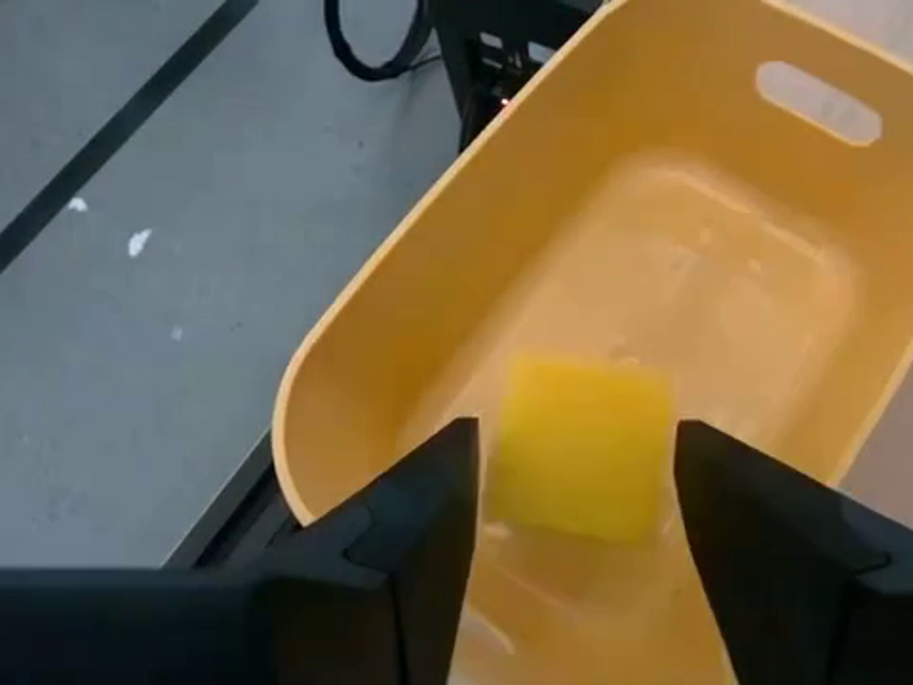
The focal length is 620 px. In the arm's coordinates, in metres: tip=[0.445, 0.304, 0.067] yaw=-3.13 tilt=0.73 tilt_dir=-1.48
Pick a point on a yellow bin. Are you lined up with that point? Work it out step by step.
Yellow bin: pixel (822, 286)
Going straight down, the gripper lands at: (578, 466)
Gap right in the picture: about 0.071 m
Gap up in the picture: about 0.057 m
Picture right, in the arm's axes = (cos(yaw), sin(yaw)) = (cos(-3.13), sin(-3.13)) = (-1.000, -0.012)
Picture up, in the arm's axes = (-sin(yaw), cos(yaw)) = (0.012, -1.000)
Move = gap right * picture right + gap up * picture up = 0.071 * (-1.000, -0.012) + 0.057 * (0.012, -1.000) = (-0.070, -0.058) m
Target = tip + move = (0.445, 0.304) + (-0.070, -0.058) = (0.375, 0.246) m
Distance to move = sqrt((-0.070)^2 + (-0.058)^2) = 0.091 m
Lined up (within 0.02 m)? 0.091 >= 0.02, so no
